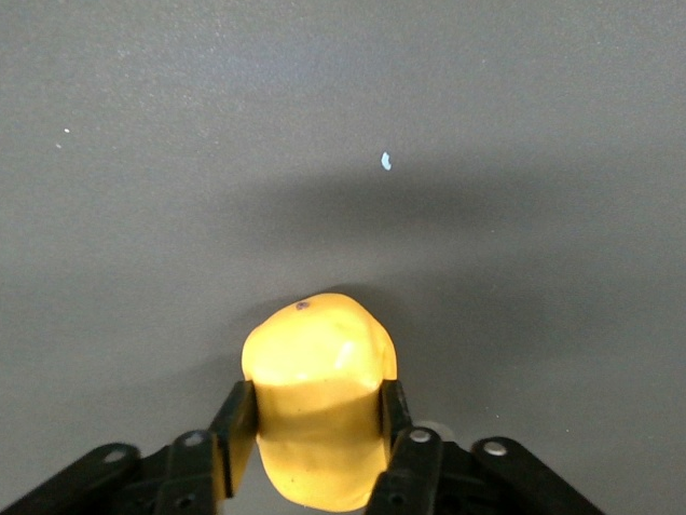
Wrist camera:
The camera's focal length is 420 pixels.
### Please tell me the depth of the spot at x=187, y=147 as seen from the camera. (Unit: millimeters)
Roughly 163 mm.

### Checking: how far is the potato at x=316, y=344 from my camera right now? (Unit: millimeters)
About 147 mm from the camera.

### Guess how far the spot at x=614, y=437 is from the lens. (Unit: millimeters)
I'd say 207 mm.

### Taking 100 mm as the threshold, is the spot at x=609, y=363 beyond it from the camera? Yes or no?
Yes

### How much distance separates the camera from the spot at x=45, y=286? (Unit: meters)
About 0.175 m from the camera.

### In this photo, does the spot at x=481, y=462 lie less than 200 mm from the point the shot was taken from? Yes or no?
Yes

